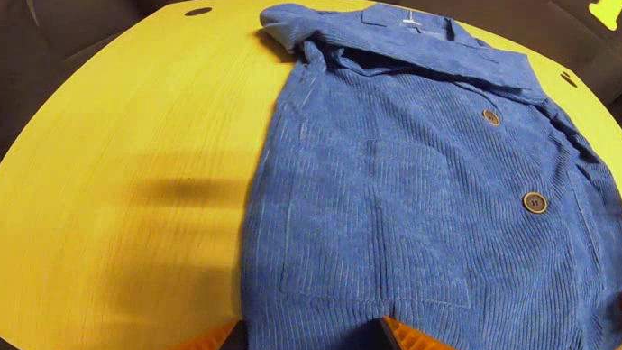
Would you say the surface at (x=505, y=233) lies more than 380 millimetres from where the camera is? Answer yes or no.
Answer:
no
Less than 50 millimetres between the lens and the surface at (x=129, y=340)? Answer yes or no.
Answer:
no
How far from the camera would you say the surface at (x=324, y=172) is? A rough figure will do. Say it as you would aloud.
Answer:
one hundred ninety-two millimetres
I'd like the distance from the camera to the surface at (x=91, y=336). A rough figure will do. Say it as you would aloud.
Answer:
one hundred ten millimetres
